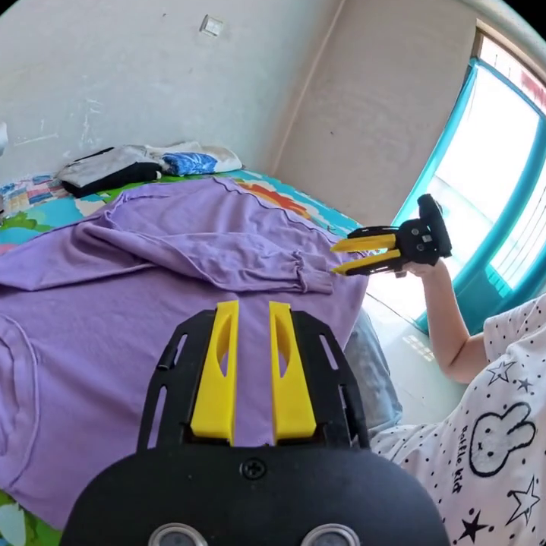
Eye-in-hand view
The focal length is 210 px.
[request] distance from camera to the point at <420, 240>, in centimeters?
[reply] 28.3 centimeters
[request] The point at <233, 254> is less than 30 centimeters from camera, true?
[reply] nope
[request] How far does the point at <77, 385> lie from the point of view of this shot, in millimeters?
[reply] 133 millimeters
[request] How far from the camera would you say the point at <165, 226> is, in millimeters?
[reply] 384 millimeters
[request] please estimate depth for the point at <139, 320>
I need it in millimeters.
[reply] 221 millimeters
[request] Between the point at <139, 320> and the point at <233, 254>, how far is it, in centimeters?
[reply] 18.7 centimeters
